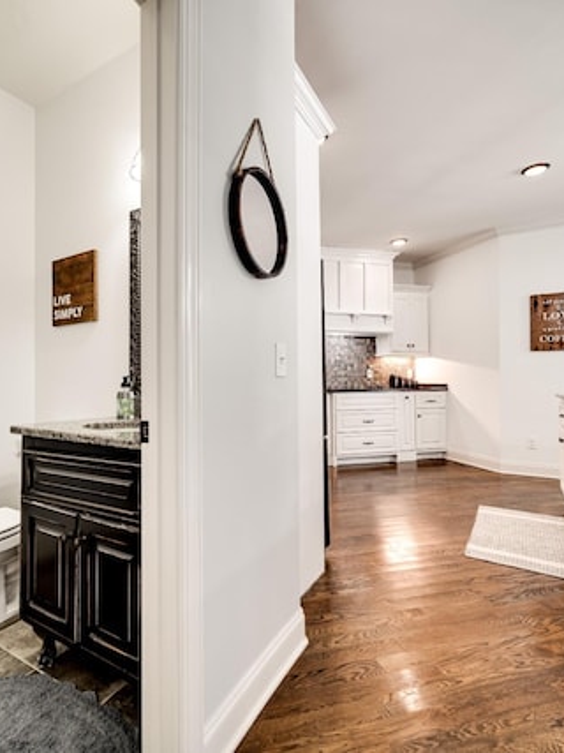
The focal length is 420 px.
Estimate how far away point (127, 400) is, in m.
2.045
